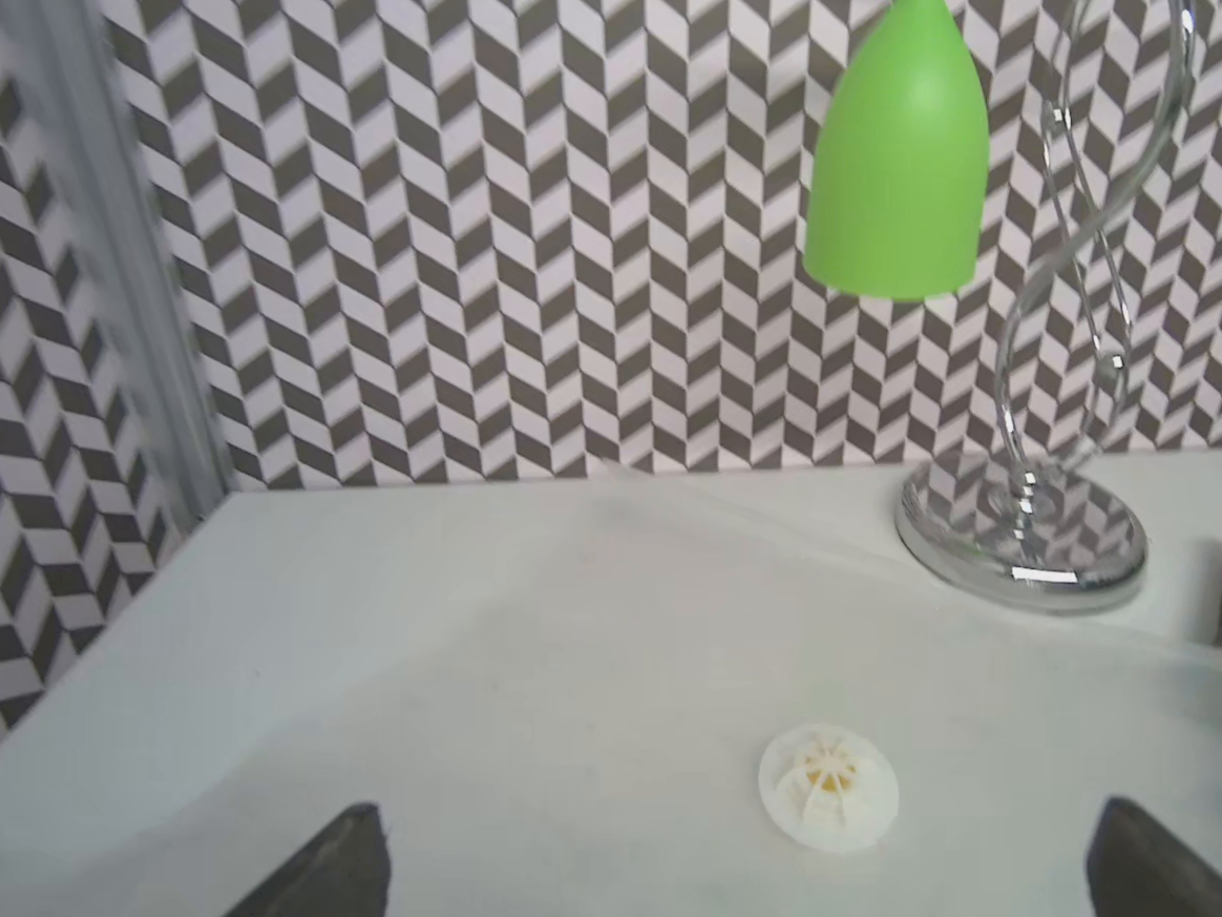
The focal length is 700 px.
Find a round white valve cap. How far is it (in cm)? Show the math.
Pixel: (827, 779)
Opposite edges: (801, 842), (855, 734)
Size in pixels = sqrt((855 - 801)^2 + (842 - 734)^2) = 121 px
True size: about 4.8 cm
Depth = focal length * true size / size in pixels = 700 * 4.8 / 121 = 27.8 cm
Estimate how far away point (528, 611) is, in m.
0.367
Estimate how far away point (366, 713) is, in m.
0.309
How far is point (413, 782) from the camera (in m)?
0.278
